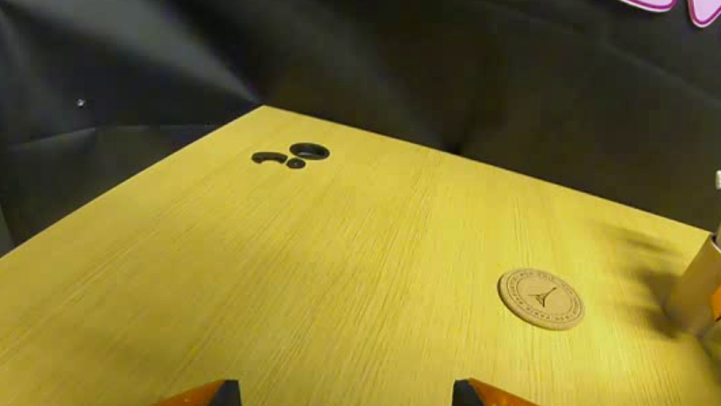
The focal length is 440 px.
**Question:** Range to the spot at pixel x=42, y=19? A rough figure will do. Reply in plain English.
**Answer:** I'd estimate 452 millimeters.

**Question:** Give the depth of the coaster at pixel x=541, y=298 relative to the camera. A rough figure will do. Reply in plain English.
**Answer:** It's about 376 millimeters away.

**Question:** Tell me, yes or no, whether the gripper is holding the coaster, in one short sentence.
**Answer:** No, the coaster is lying flat on the table.

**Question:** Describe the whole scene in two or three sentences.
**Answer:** A yellowish wood-grain table stands against a dark, sheet-like backdrop. A round tan coaster with a tower design lies on the right side, and a few small black pieces, some of them rounded, sit near the far corner. A tan object is partly visible at the right edge, and two dark gripper tips with orange parts show at the bottom.

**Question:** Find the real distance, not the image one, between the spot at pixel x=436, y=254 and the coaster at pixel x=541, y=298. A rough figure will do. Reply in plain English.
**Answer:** I'd say 113 millimeters.

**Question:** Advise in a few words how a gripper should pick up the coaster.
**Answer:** Pinch it by opposite edges.

